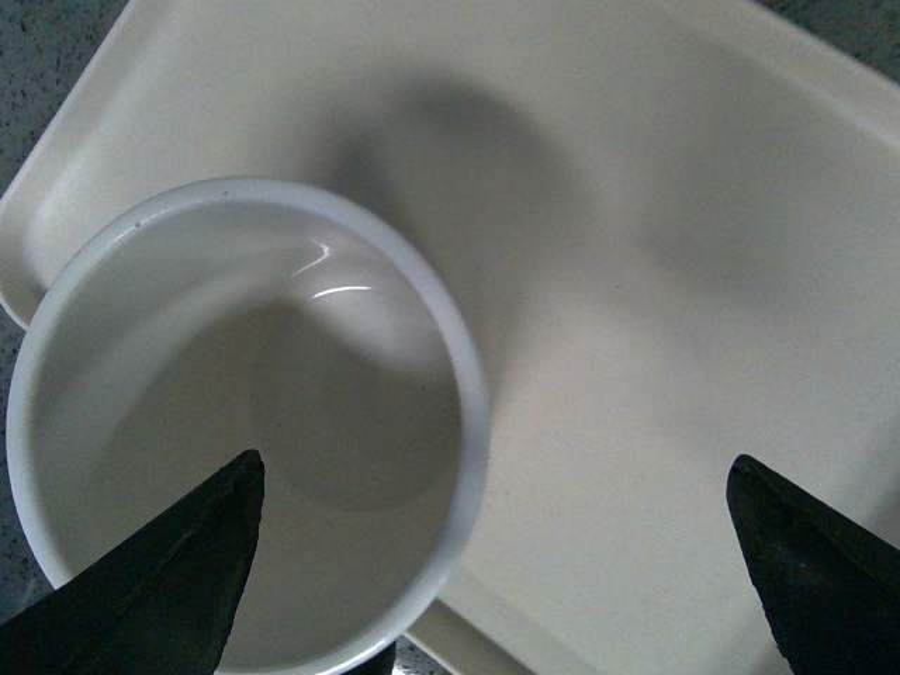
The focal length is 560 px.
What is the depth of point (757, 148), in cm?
16.8
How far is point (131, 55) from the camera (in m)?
0.18
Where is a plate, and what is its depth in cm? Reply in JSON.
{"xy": [675, 281], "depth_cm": 16.8}
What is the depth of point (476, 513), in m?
0.10
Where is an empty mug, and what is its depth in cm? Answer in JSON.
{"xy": [241, 423], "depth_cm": 17.2}
